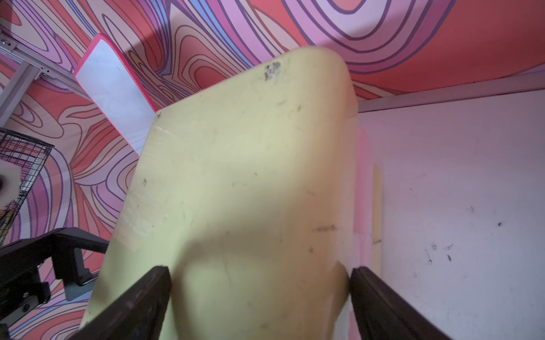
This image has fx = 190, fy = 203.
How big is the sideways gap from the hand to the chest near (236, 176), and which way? 16 mm left.
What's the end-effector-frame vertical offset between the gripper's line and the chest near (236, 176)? 40 mm up.
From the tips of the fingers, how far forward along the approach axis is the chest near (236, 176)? 26 mm.
